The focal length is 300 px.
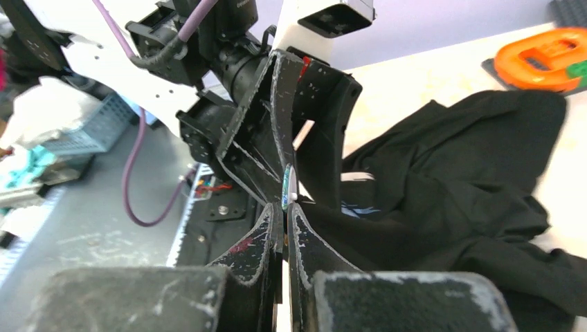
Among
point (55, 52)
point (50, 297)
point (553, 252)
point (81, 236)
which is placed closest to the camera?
point (50, 297)

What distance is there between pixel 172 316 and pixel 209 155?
1.365ft

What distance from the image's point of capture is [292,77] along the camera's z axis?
0.668 feet

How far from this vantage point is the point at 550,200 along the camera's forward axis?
34.9 centimetres

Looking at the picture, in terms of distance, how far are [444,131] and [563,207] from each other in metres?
0.158

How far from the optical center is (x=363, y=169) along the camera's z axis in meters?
0.437

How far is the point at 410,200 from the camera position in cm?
38.4

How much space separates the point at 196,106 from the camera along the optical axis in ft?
1.363

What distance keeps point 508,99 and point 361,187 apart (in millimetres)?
243

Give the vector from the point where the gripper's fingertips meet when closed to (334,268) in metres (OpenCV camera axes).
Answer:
(0.014, 0.005, -0.073)

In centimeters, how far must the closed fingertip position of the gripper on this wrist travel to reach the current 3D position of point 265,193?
7.8

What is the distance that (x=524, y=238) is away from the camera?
0.870ft

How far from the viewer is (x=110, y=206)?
570mm

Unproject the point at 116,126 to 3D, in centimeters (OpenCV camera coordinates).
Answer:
(-42.1, -9.8, 70.6)

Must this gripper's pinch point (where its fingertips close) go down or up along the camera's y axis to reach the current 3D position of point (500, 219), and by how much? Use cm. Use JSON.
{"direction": "down", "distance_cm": 2.9}

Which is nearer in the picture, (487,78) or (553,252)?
(553,252)

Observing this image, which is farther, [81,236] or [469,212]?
[81,236]

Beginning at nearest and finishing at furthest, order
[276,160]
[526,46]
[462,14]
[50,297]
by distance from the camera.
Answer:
1. [50,297]
2. [276,160]
3. [526,46]
4. [462,14]

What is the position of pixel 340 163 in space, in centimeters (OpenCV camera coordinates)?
(3.9, -0.4, 25.3)

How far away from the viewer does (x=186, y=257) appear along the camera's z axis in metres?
0.441

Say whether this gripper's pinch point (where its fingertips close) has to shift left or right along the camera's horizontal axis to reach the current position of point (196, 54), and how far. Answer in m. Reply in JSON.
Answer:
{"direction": "left", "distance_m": 0.091}

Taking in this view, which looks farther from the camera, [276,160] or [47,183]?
[47,183]

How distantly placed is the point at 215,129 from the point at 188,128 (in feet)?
0.120

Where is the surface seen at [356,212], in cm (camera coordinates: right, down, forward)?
(8.3, 5.9, 39.5)

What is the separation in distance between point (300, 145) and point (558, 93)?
0.396 metres

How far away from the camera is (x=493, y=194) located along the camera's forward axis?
12.96 inches

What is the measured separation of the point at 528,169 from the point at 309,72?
31.7 centimetres
